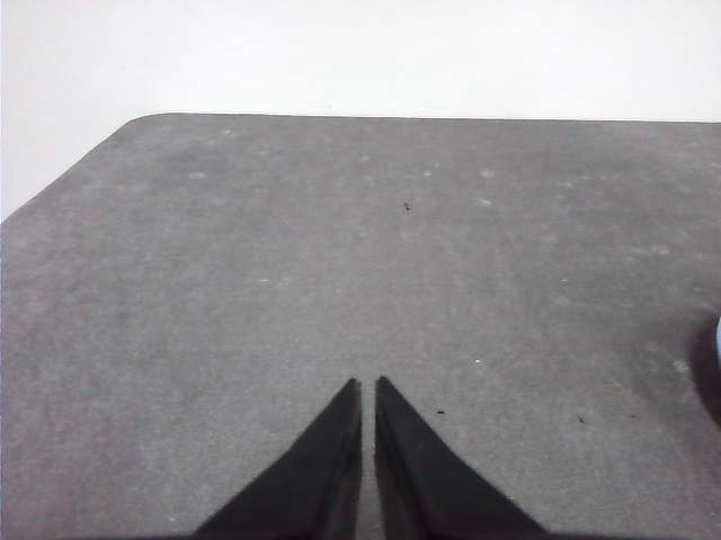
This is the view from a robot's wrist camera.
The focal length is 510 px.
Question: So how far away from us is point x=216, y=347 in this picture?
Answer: Somewhere near 12.2 inches.

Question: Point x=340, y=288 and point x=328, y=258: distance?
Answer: Roughly 1.7 inches.

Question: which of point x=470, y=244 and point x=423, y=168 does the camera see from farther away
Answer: Point x=423, y=168.

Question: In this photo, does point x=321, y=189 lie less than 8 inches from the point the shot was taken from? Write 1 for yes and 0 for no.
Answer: 0

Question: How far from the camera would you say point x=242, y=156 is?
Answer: That's 22.6 inches.

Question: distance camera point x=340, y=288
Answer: Estimated at 14.3 inches.

